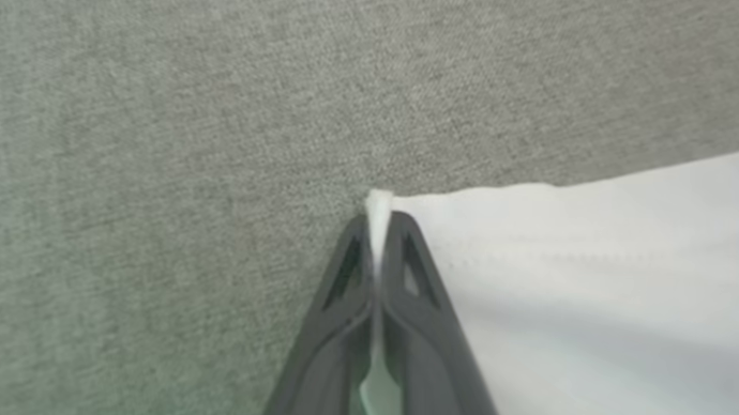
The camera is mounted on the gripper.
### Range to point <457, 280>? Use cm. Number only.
9.8

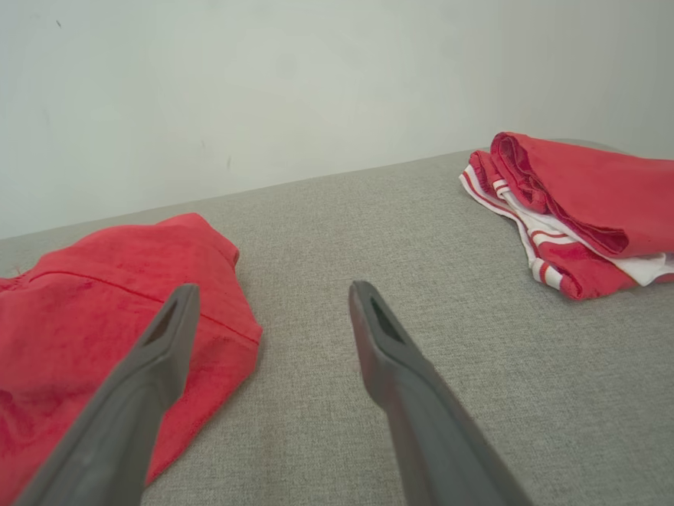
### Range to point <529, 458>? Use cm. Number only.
16.1

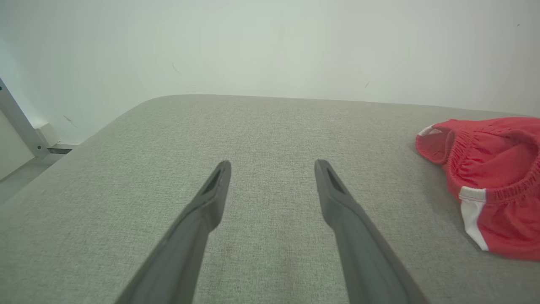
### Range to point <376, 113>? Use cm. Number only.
39.2

